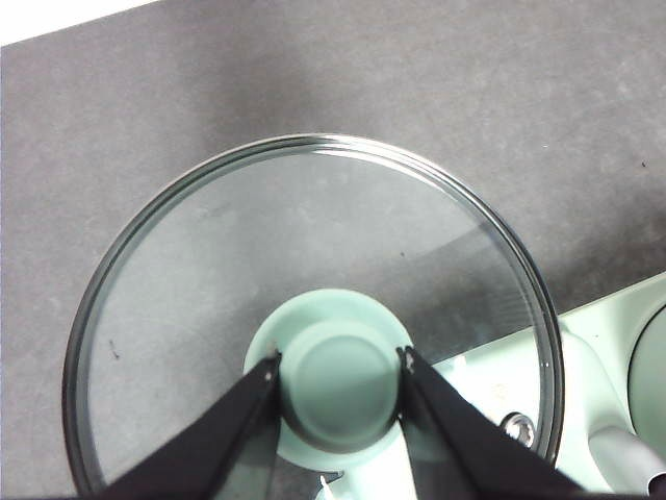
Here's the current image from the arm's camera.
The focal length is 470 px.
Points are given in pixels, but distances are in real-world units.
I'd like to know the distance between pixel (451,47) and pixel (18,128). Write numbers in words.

Three hundred seventy-five millimetres.

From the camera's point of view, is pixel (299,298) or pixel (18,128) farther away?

Pixel (18,128).

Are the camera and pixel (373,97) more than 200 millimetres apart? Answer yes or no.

Yes.

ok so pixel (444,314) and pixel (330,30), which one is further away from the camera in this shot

Pixel (330,30).

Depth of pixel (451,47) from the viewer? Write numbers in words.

Four hundred twenty-six millimetres.

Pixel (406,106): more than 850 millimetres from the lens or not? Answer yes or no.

No.

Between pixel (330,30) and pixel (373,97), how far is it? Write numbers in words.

Seventy-five millimetres.

